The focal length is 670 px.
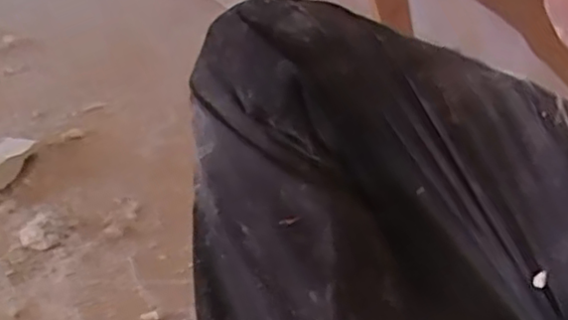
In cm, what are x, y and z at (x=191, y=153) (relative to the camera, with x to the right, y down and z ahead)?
(-10.6, -0.7, 76.2)

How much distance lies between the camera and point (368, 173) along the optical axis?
46.7cm

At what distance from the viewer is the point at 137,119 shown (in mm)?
830

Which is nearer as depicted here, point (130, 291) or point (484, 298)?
point (484, 298)

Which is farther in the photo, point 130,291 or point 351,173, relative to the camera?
point 130,291

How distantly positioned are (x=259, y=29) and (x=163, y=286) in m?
0.258

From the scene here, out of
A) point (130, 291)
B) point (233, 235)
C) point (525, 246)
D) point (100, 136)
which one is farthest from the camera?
point (100, 136)

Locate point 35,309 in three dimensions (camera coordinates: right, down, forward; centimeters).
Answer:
(-22.2, 13.4, 59.4)

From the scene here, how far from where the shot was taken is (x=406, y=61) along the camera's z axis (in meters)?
0.500

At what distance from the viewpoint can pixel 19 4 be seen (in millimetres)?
1119

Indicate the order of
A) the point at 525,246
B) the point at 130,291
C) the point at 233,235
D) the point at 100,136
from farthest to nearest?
the point at 100,136 → the point at 130,291 → the point at 233,235 → the point at 525,246

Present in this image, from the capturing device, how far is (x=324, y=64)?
0.479 meters

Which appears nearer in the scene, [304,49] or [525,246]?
[525,246]

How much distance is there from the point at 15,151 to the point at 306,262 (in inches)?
17.45

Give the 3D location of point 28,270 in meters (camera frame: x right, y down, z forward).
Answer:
(-0.242, 0.105, 0.630)

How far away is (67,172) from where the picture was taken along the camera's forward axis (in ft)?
2.445

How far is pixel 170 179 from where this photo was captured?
0.732 meters

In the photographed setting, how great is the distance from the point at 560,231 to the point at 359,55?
0.183 metres

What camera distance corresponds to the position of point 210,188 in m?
0.492

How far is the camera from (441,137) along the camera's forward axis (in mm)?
468

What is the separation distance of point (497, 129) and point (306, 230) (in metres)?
0.154

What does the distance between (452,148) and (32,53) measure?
678 mm

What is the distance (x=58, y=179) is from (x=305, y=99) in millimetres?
385
